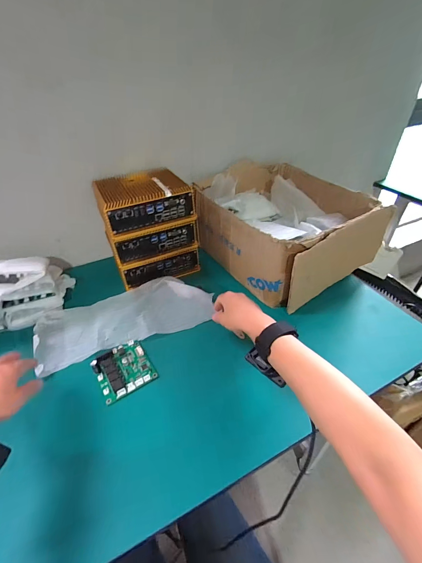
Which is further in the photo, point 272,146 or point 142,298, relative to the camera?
point 272,146

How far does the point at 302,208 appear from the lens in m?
0.747

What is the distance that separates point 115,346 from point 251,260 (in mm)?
314

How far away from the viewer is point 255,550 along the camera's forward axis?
1.564 feet

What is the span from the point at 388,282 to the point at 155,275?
887mm

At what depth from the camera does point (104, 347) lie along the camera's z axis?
0.515 metres

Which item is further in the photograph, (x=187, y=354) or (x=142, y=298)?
(x=142, y=298)

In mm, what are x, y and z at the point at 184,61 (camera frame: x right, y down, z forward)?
(-70, -574, 721)

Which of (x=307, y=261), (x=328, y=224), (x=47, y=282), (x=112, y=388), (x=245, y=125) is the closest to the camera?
(x=112, y=388)

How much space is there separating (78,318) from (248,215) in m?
0.490

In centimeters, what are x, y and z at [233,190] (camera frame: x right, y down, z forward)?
(6.0, -24.4, 73.8)

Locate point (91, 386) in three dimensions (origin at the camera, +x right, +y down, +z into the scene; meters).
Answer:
(-0.198, 0.173, 0.456)

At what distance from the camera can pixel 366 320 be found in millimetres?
577

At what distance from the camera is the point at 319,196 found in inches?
28.49

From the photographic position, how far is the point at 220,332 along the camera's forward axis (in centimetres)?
50.5

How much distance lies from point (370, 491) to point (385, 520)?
20mm

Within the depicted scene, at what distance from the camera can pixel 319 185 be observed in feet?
2.330

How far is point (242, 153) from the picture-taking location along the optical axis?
83.3cm

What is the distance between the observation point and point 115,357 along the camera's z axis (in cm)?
49.4

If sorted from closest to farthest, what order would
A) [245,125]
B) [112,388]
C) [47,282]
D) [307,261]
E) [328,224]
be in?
1. [112,388]
2. [307,261]
3. [47,282]
4. [328,224]
5. [245,125]

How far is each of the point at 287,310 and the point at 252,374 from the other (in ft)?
0.580

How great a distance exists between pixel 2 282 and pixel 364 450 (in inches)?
23.75
